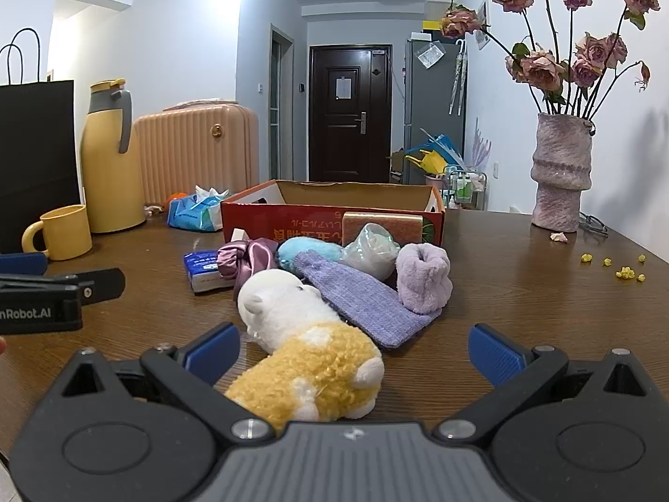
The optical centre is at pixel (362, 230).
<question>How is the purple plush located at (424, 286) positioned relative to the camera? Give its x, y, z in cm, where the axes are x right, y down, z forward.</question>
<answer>(6.4, 4.1, 32.4)</answer>
